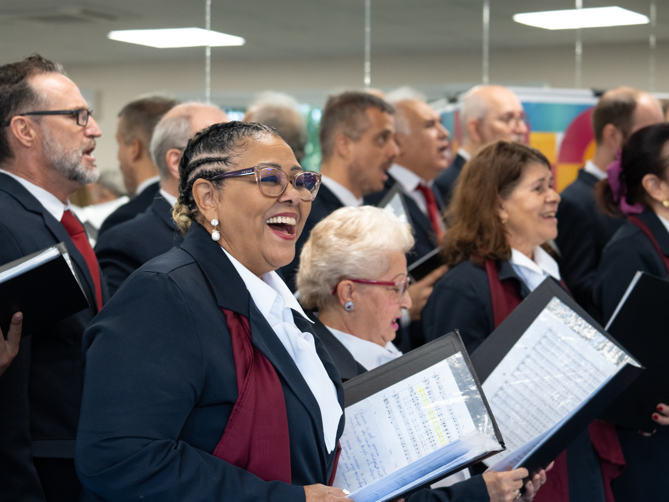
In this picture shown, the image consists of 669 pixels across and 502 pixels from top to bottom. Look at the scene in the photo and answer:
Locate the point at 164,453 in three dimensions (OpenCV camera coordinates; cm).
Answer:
(-29, 34, 254)

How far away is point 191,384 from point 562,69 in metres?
11.6

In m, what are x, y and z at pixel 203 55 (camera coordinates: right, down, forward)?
(-0.70, -1.04, 7.93)

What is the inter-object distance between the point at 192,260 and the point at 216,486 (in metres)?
0.55

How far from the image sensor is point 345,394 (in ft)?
12.1

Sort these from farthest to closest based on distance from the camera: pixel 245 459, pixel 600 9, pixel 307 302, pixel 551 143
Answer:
pixel 600 9 > pixel 551 143 > pixel 307 302 > pixel 245 459

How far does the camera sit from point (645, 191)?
667cm

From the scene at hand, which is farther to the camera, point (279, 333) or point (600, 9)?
point (600, 9)

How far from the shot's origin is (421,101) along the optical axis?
9911 mm

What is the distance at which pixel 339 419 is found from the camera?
3227mm

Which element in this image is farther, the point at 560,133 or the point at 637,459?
the point at 560,133

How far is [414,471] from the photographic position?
2.90m

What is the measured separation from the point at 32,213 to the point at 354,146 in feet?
11.8

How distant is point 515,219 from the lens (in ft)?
18.7

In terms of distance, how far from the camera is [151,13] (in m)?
7.02

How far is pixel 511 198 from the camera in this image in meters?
5.75

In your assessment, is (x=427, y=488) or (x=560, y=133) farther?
(x=560, y=133)

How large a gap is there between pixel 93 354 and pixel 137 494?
255 millimetres

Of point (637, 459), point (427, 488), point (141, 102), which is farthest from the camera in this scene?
point (141, 102)

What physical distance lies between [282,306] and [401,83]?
8.19 meters

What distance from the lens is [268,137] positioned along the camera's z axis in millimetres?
3179

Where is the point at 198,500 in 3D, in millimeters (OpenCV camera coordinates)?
(-234, 428, 2564)

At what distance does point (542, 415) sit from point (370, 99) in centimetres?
401
